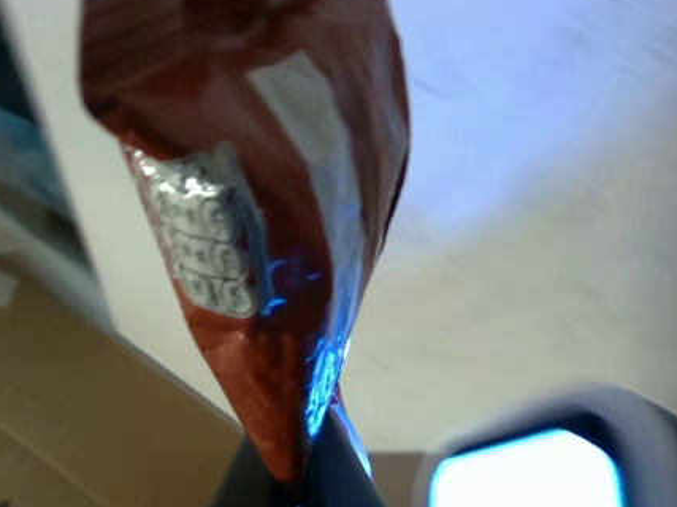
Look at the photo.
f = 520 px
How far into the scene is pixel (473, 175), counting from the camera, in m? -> 0.174 metres
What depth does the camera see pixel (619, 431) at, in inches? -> 4.8 inches
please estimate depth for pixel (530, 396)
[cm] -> 26.1 centimetres
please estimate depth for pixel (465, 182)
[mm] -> 178 millimetres
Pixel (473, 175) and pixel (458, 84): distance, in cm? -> 3.4 centimetres
